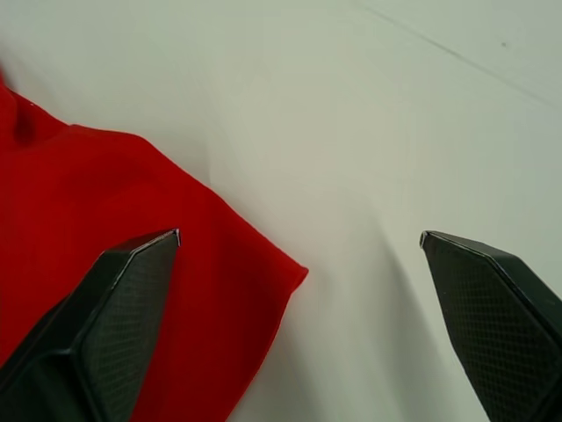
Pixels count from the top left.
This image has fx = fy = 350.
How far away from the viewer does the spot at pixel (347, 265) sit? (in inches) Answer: The spot at pixel (347, 265) is at a depth of 4.6 inches.
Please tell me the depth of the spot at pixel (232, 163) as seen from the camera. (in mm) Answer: The estimated depth of the spot at pixel (232, 163) from the camera is 135 millimeters.
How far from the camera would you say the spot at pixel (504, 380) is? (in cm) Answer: The spot at pixel (504, 380) has a depth from the camera of 6.5 centimeters.
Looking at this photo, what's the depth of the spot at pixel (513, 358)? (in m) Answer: From the viewpoint of this photo, the spot at pixel (513, 358) is 0.063 meters away.
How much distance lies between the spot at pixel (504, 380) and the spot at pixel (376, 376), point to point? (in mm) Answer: The spot at pixel (504, 380) and the spot at pixel (376, 376) are 43 millimeters apart.
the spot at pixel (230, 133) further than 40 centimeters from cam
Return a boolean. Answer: false
